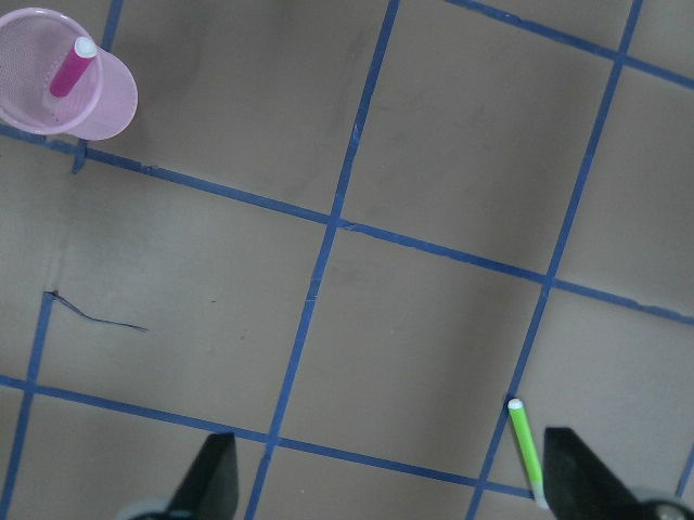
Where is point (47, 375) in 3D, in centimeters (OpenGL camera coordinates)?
(-30.0, -11.5, -49.9)

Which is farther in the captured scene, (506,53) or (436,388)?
(436,388)

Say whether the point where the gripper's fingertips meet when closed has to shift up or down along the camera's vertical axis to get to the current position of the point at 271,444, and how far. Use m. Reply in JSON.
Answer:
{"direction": "down", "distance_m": 0.137}

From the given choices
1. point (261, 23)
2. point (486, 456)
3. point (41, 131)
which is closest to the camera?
point (41, 131)

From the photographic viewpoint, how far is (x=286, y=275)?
0.507 m

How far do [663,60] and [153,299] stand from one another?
22.42 inches

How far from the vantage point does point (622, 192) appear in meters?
0.529

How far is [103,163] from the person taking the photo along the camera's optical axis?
47.6cm

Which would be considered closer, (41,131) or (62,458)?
(41,131)

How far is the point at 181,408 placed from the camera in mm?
517

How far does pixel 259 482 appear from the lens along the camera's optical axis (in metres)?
0.536

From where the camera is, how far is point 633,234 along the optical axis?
536 millimetres

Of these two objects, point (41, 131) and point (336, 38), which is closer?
point (41, 131)

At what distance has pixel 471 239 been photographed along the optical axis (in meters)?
0.520

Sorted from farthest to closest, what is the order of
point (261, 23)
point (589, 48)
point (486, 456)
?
1. point (486, 456)
2. point (589, 48)
3. point (261, 23)

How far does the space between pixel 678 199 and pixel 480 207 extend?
0.713 feet

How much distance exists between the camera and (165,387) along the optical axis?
512 millimetres

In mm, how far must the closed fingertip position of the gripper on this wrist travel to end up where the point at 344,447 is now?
406

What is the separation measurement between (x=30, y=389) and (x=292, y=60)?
41.4 centimetres

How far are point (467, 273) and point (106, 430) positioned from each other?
403mm

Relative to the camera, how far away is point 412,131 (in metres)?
0.499

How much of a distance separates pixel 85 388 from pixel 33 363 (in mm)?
55

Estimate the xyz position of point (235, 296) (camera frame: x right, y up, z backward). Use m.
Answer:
(-0.114, -0.036, -0.505)

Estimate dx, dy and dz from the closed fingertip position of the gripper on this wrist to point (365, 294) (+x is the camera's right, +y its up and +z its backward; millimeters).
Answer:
(5, 23, -358)

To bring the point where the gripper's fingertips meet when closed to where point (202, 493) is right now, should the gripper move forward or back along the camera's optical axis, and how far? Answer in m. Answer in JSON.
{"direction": "back", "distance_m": 0.046}

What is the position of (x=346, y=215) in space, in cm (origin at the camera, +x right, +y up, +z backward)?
(-0.3, 4.5, -50.4)

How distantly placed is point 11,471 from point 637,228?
2.287 ft
